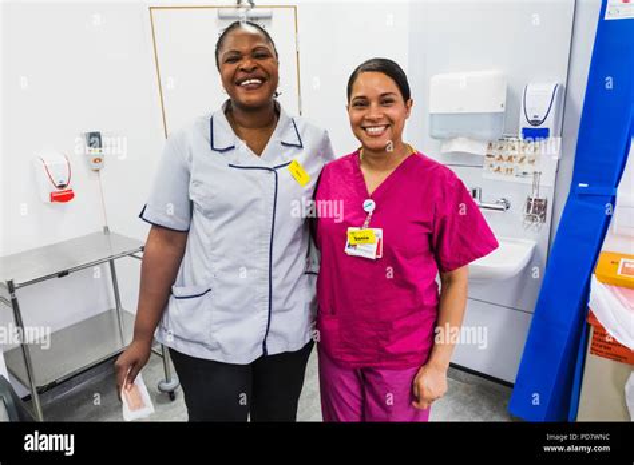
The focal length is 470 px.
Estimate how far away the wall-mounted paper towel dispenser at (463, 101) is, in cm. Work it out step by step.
Edge pixels: (428, 104), (506, 104)
Actual size ≈ 31.1 cm
Size in pixels = 506 - 428 = 78 px
Distance from the camera = focal length · actual size / size in pixels = 470 · 31.1 / 78 = 187.4 cm
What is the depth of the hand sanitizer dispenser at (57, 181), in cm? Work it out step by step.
Edge pixels: (54, 152), (54, 203)
Actual size ≈ 22.9 cm
Size in pixels = 203 - 152 = 51 px
Distance from the camera = focal length · actual size / size in pixels = 470 · 22.9 / 51 = 211.0 cm
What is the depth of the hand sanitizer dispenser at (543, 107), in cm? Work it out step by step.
Edge pixels: (540, 81), (540, 139)
Actual size ≈ 21.6 cm
Size in pixels = 139 - 81 = 58 px
Distance from the camera = focal length · actual size / size in pixels = 470 · 21.6 / 58 = 175.0 cm
